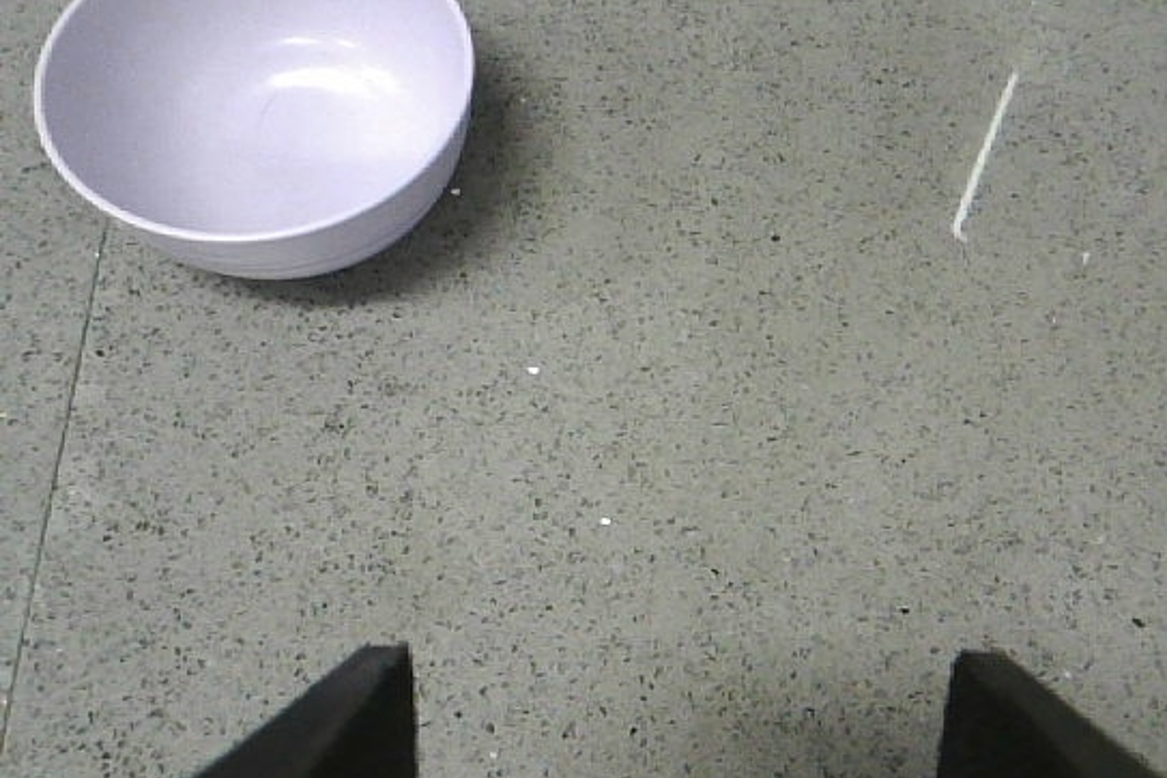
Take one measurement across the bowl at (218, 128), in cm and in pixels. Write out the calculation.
True size: about 12.5 cm
Endpoints: (39, 128), (465, 128)
Apparent size = 465 - 39 = 426 px
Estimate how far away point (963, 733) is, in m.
0.112
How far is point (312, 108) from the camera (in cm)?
38.7
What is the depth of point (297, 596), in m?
0.326
